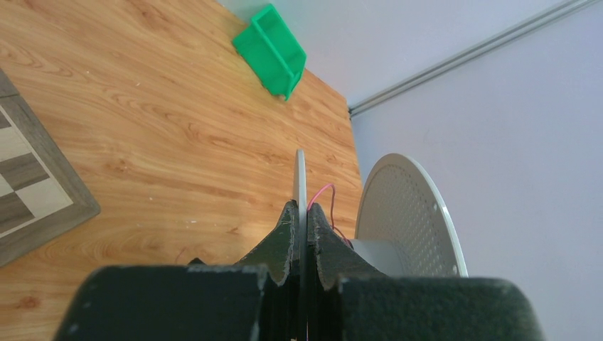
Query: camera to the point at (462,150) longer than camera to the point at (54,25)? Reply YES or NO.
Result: YES
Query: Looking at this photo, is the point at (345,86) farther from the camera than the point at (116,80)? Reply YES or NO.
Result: YES
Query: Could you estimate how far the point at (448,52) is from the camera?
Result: 91.2 centimetres, roughly.
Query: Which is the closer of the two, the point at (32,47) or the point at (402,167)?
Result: I'd say the point at (402,167).
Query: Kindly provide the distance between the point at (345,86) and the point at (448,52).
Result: Just about 31.9 centimetres.
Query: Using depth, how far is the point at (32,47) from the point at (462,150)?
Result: Looks like 92.9 centimetres.
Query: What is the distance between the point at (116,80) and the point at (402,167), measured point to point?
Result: Around 42.3 centimetres.
